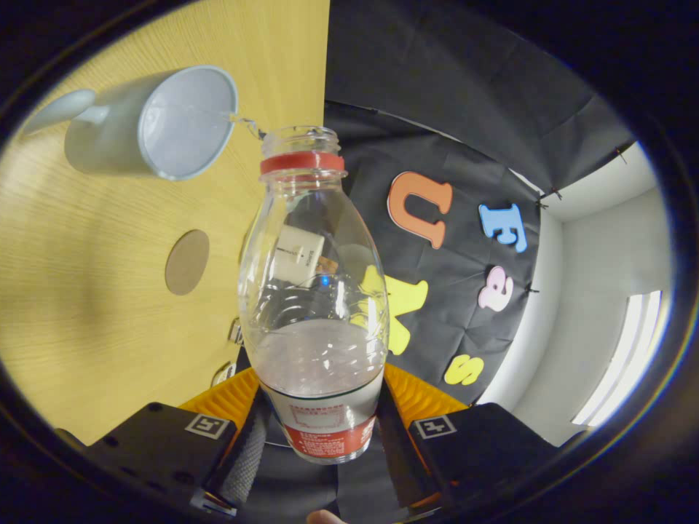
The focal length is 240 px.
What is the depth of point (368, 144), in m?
0.876
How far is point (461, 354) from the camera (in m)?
0.961
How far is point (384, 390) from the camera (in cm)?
10.6
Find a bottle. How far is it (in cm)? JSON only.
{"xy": [313, 291], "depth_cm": 8.2}
